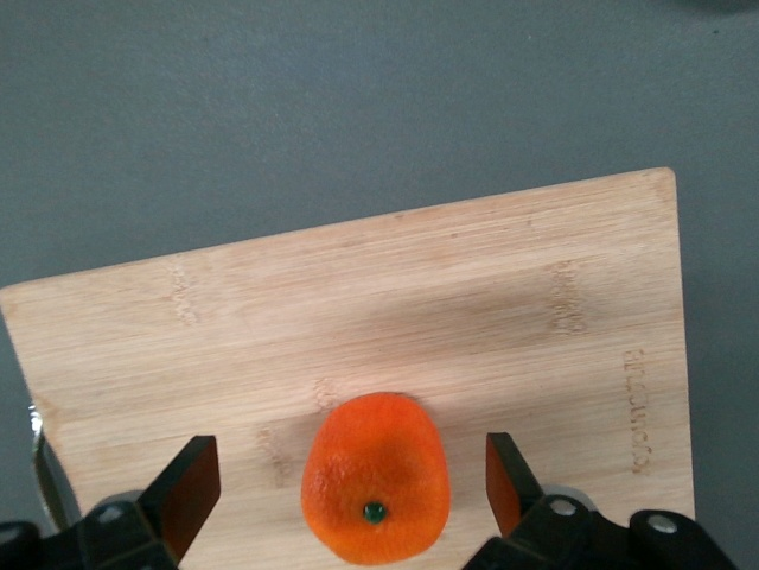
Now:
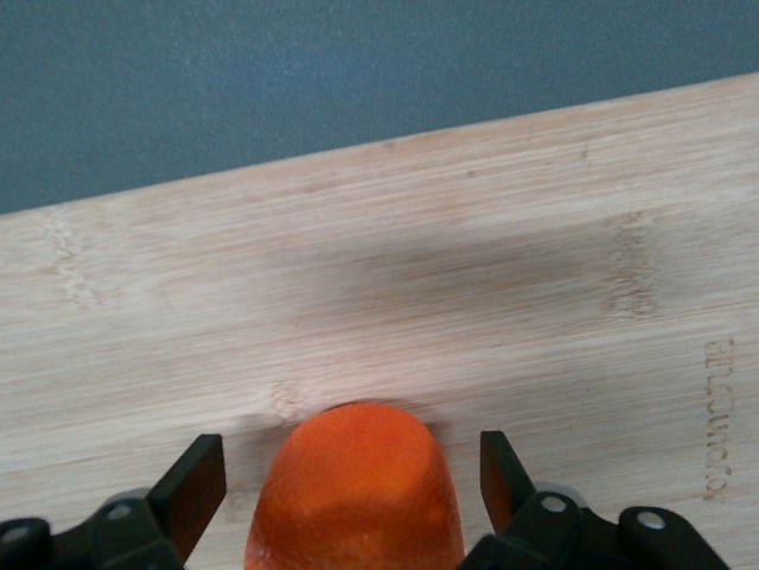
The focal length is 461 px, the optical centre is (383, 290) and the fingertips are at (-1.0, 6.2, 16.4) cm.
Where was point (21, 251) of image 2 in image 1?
[149, 285]
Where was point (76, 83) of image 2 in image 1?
[190, 174]
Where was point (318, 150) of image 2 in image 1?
[351, 218]
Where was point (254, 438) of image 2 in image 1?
[300, 421]
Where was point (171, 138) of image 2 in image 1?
[251, 209]
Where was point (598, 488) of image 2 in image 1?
[553, 463]
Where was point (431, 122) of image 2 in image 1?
[427, 200]
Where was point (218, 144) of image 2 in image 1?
[283, 213]
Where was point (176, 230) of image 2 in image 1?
[254, 272]
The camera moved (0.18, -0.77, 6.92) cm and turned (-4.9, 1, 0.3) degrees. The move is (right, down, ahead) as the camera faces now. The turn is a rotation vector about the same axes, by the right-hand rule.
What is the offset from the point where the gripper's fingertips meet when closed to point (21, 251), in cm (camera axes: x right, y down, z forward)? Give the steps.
In image 1: (149, 285)
Lens distortion: small
Without the rotation = (149, 285) rotated by (4.9, -1, -0.3) degrees = (138, 246)
Shift in x = 138 - 21 = 117 px
Pixels from centre = 138 - 383 = -245 px
Depth = (focal length · move right - pixels from centre · move ahead) / shift = (461 · 0.18 - (-245) · 6.92) / 117 = (82.98 - (-1695.4)) / 117 = 1778.38 / 117 = 15.2 cm
Right of the camera ≈ -12.1 cm
Down from the camera ≈ -1.3 cm
Offset = (right, down, depth) - fingertips = (-12.1, -1.3, 15.2) - (-1.0, 6.2, 16.4) = (-11.1, -7.5, -1.2) cm
Would closing now pinch that exact spot? no
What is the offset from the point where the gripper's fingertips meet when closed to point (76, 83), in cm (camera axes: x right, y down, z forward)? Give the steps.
In image 1: (190, 174)
Lens distortion: small
Without the rotation = (190, 174) rotated by (4.9, -1, -0.3) degrees = (175, 131)
Shift in x = 175 - 76 = 99 px
Pixels from centre = 175 - 383 = -208 px
Depth = (focal length · move right - pixels from centre · move ahead) / shift = (461 · 0.18 - (-208) · 6.92) / 99 = (82.98 - (-1439.36)) / 99 = 1522.34 / 99 = 15.4 cm
Right of the camera ≈ -10.4 cm
Down from the camera ≈ -7.0 cm
Offset = (right, down, depth) - fingertips = (-10.4, -7.0, 15.4) - (-1.0, 6.2, 16.4) = (-9.4, -13.2, -1.0) cm
Would closing now pinch that exact spot? no
